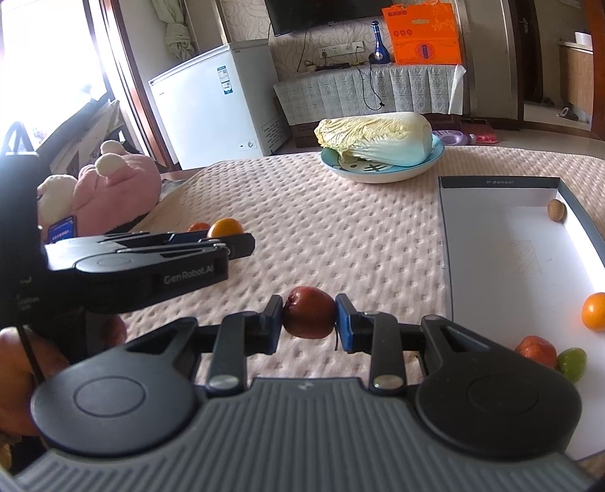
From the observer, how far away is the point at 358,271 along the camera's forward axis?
275 millimetres

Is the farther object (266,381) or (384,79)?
(384,79)

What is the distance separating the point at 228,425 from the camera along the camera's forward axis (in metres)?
0.042

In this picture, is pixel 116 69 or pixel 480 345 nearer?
pixel 480 345

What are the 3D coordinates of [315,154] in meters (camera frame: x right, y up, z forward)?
(0.017, 0.159, 0.555)

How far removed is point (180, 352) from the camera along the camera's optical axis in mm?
65

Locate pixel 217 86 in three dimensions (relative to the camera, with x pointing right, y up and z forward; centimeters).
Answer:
(-59.7, 97.3, 161.9)

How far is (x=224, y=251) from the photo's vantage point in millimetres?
163

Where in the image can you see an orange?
[226,228]

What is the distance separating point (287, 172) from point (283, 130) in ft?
5.645

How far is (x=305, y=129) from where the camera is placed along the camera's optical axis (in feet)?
6.232

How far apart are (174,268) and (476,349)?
13.2 cm

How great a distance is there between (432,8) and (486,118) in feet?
3.125

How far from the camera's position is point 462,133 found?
1433mm

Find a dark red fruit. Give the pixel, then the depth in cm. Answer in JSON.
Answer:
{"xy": [309, 317], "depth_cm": 11.9}

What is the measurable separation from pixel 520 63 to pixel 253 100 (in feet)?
6.400

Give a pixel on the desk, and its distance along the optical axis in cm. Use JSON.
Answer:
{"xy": [340, 234], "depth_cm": 33.0}

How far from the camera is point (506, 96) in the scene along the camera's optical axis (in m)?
1.472

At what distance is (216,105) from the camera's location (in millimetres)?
1718

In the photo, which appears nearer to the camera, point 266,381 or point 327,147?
point 266,381
